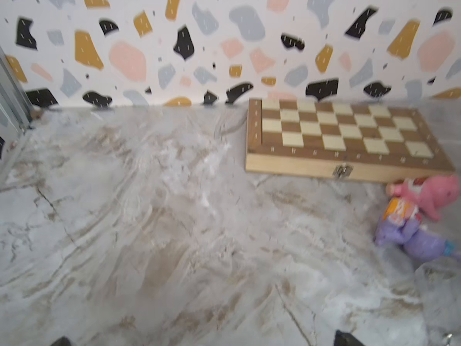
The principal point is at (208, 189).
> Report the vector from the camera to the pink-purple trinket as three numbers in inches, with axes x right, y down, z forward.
[7.8, 0.7, 9.8]
